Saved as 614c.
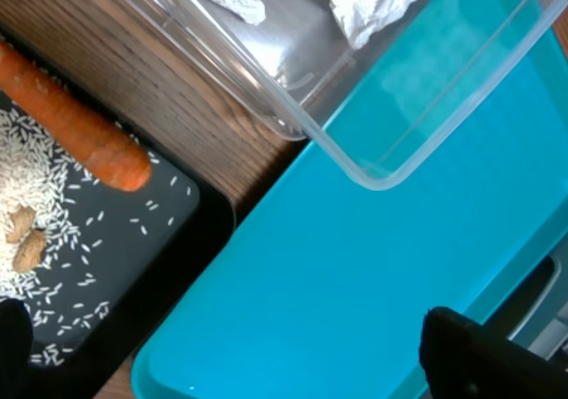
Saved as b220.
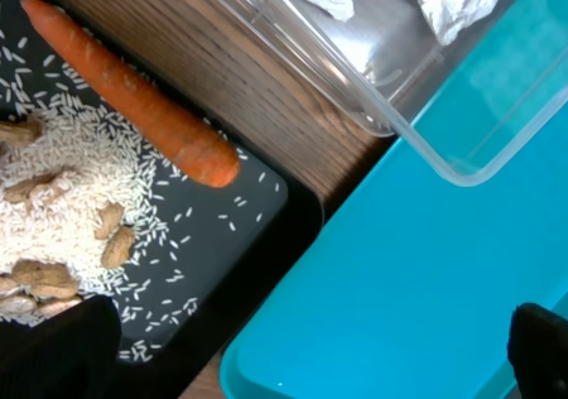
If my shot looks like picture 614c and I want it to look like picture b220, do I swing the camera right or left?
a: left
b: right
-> a
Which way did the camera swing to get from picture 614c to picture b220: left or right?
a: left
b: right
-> a
